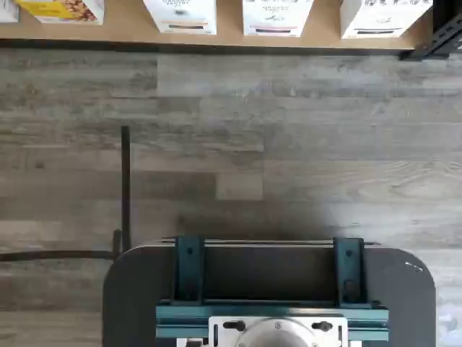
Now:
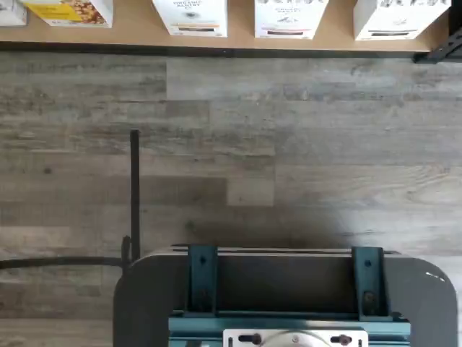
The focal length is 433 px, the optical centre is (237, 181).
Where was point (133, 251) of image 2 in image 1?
[124, 245]
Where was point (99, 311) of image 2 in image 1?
[90, 304]
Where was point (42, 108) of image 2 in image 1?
[33, 104]
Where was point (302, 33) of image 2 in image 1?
[289, 31]
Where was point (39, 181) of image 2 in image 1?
[31, 176]
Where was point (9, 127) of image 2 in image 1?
[2, 123]
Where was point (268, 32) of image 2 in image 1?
[256, 30]
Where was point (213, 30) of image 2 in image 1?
[202, 27]
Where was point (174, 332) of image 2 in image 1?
[161, 320]
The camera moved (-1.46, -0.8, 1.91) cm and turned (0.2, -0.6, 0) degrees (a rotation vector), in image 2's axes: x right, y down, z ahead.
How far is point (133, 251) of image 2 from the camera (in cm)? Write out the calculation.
Match in image 1: (124, 245)
Lens distortion: small
Corrected for the turn = (124, 245) rotated by (-0.2, 0.6, 0) degrees = (129, 246)
Parallax in y = 246 − 251 = -5 px, too small to triangulate
Estimated depth ≈ 98.1 cm
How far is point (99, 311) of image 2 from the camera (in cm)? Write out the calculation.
Match in image 1: (90, 304)
Lens distortion: small
Corrected for the turn = (90, 304) rotated by (-0.2, 0.6, 0) degrees = (95, 305)
Parallax in y = 305 − 311 = -6 px, too small to triangulate
Estimated depth ≈ 98.3 cm
